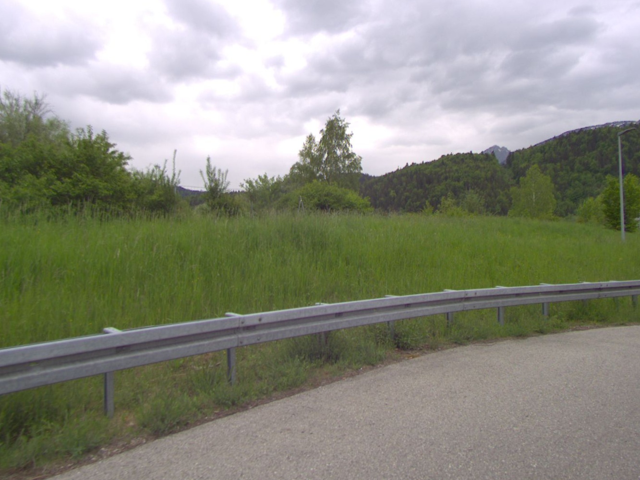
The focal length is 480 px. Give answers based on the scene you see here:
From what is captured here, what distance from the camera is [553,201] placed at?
60.6 m

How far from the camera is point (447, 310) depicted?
7.03 m

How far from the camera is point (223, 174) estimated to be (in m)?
17.3

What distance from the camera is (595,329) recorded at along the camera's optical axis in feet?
27.4

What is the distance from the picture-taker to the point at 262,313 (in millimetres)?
7695

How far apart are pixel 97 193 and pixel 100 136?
5.45ft

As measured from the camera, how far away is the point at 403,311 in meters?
6.40

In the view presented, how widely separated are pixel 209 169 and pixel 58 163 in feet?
17.7

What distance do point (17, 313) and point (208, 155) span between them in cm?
1262

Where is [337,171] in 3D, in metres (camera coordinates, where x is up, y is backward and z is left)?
(6.20, -45.37, -1.60)

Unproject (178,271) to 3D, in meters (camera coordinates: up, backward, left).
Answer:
(-0.51, -7.85, 2.38)

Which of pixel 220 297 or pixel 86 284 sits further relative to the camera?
pixel 220 297

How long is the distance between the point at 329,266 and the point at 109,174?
716 centimetres

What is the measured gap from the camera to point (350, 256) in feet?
35.1

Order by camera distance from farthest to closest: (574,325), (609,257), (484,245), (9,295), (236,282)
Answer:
1. (609,257)
2. (484,245)
3. (574,325)
4. (236,282)
5. (9,295)

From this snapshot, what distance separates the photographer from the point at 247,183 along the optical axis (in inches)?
726

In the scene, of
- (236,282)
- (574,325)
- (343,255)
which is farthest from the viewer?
(343,255)

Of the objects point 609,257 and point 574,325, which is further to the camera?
point 609,257

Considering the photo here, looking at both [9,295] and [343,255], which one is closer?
[9,295]

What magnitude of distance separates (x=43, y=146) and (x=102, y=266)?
7.38 metres

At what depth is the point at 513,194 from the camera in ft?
211

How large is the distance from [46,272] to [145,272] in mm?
1412

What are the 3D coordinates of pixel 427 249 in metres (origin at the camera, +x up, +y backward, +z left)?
(-0.23, -12.59, -2.74)
